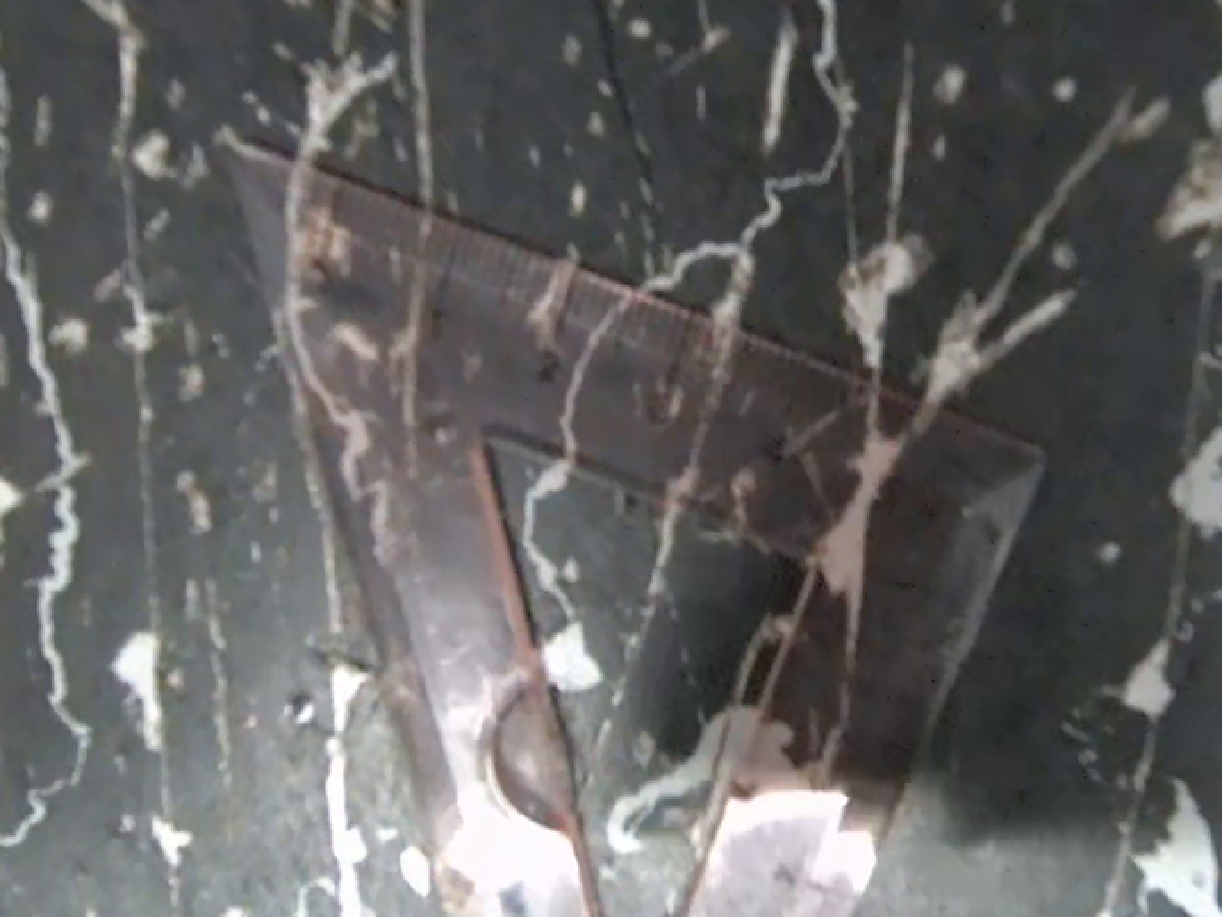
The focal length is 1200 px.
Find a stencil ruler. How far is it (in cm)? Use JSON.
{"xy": [461, 345], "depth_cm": 10.2}
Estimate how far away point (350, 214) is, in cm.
10.0
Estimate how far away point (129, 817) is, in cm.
11.6
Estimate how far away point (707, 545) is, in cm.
10.6
